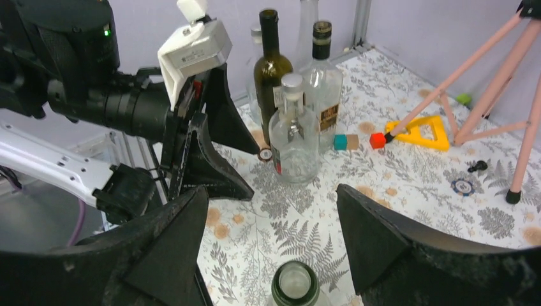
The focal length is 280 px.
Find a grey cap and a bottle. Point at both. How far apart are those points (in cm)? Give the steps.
Grey cap: pixel (291, 79), depth ≈ 41.3 cm
Bottle: pixel (293, 127), depth ≈ 46.8 cm
Offset across the image ≈ 6.6 cm
Depth offset = 46.8 − 41.3 = 5.5 cm
Total distance = √(offset across the image² + depth offset²) = √(6.6² + 5.5²) = 8.6 cm
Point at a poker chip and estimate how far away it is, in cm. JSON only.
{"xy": [462, 186], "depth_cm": 53.1}
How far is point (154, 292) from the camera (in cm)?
8.5
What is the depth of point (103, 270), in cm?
6.0
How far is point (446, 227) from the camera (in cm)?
48.8
